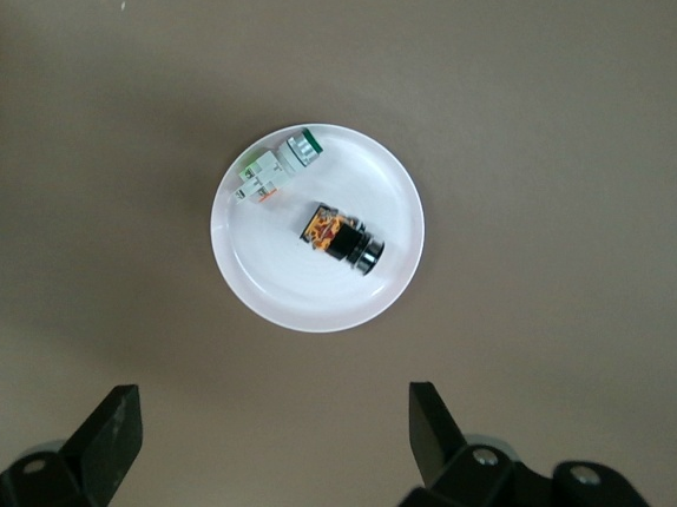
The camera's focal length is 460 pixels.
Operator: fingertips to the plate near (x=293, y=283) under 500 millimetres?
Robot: Yes
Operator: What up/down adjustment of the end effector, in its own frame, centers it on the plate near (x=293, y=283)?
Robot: Down 23 millimetres
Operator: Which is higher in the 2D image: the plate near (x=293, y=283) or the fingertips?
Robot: The plate near (x=293, y=283)
